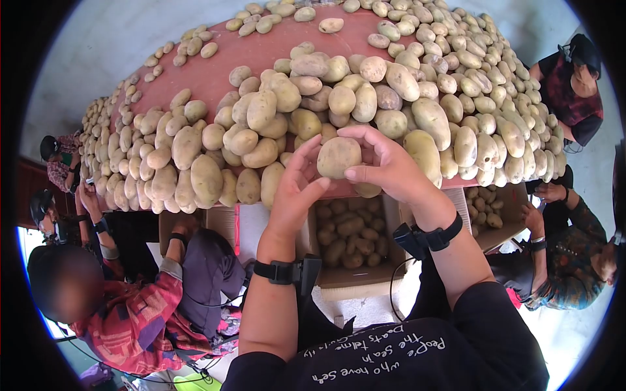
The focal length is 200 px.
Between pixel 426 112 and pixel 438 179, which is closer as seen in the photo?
pixel 426 112

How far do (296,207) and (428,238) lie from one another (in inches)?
7.81

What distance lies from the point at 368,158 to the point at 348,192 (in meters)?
0.110

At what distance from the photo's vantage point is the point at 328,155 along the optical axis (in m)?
0.267

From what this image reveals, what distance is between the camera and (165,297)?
13.29 inches

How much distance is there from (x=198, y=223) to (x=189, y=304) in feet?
0.905

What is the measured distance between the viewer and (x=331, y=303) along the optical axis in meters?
0.750

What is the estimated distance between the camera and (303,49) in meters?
0.425

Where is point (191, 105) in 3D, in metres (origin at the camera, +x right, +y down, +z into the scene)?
(-0.338, -0.218, 0.396)

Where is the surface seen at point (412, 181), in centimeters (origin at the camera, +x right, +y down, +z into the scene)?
(11.3, -1.3, 23.8)

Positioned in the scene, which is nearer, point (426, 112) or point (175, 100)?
point (426, 112)

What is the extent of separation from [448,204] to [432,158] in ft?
0.299

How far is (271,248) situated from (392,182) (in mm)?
192

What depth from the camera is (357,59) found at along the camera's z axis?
1.090 feet

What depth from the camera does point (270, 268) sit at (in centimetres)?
27.4

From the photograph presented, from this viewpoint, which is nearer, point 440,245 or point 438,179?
point 440,245

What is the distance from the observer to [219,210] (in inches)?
24.43

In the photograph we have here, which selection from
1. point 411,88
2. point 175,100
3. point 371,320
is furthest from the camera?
point 371,320

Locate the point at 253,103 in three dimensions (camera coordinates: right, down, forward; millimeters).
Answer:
(-116, -146, 297)

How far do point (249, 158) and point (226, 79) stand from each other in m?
0.320

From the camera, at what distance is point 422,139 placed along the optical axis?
30.5cm

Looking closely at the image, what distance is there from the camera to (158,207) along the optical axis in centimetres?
39.5

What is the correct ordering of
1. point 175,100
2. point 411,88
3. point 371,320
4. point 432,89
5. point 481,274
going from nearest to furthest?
point 481,274, point 411,88, point 432,89, point 175,100, point 371,320
